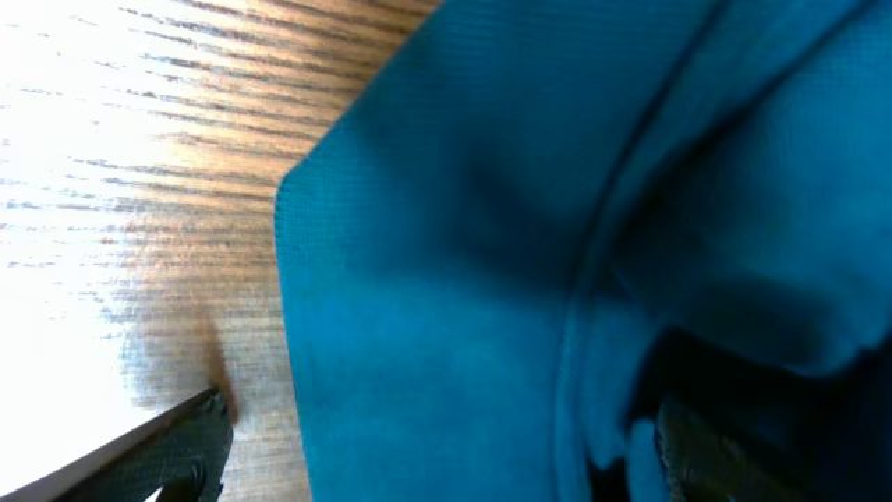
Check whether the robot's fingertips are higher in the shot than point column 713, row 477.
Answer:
Yes.
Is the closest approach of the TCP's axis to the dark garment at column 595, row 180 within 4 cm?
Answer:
No.
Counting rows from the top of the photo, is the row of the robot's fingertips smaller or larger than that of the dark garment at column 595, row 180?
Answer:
Larger.
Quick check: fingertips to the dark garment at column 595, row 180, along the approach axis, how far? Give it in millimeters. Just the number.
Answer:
23
